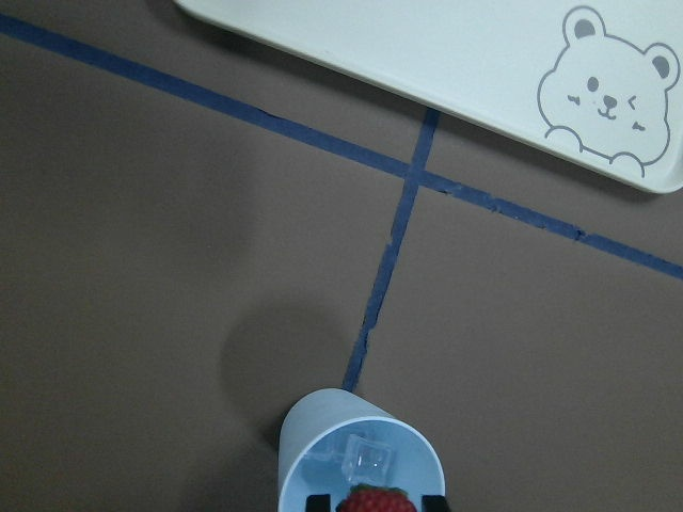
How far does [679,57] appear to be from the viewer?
356 mm

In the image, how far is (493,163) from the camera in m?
0.324

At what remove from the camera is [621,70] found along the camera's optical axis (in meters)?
0.344

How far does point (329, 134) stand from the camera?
0.297m

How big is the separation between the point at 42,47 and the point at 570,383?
0.382 meters

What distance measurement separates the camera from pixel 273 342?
0.293 m

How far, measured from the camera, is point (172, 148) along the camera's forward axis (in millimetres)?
277

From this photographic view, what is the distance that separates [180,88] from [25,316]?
0.149 metres

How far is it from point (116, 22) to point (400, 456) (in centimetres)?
27.9

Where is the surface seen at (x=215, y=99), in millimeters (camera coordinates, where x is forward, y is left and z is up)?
(281, 72, 90)

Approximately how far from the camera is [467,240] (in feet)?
1.054

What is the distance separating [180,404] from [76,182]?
5.30 inches

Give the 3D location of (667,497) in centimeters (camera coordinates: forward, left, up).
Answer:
(36.8, -24.3, -17.8)

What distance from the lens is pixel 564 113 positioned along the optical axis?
33.4 cm

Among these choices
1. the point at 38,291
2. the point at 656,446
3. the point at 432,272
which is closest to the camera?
the point at 38,291

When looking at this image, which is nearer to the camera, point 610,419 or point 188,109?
point 188,109

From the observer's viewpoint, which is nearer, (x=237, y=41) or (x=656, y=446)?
(x=237, y=41)
